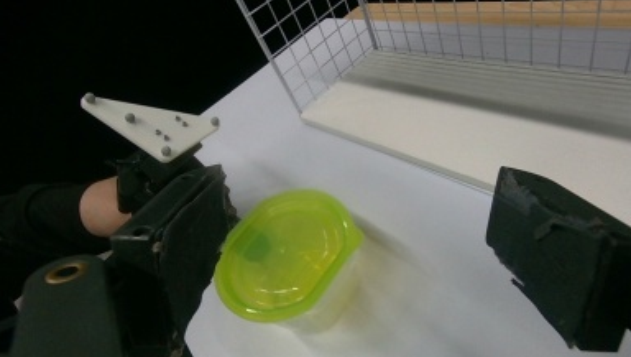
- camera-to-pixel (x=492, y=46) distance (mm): 412
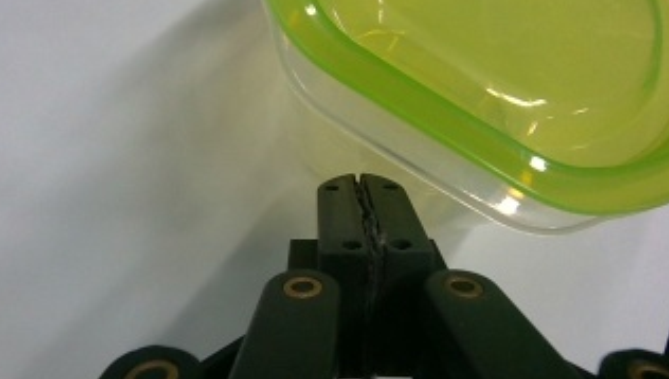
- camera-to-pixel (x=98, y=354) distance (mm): 99
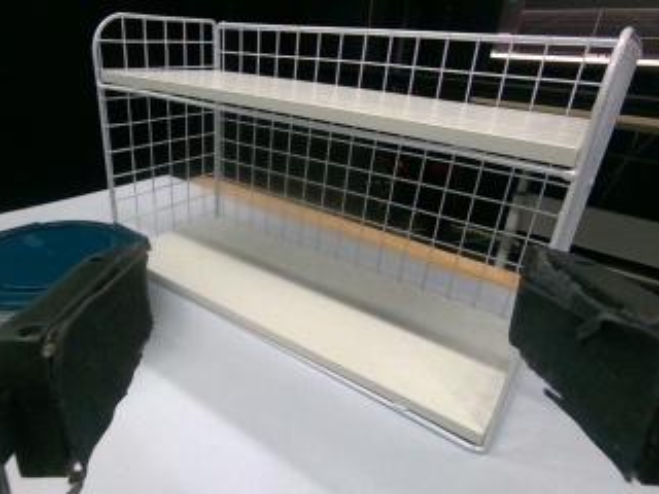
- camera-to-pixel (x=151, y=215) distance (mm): 603
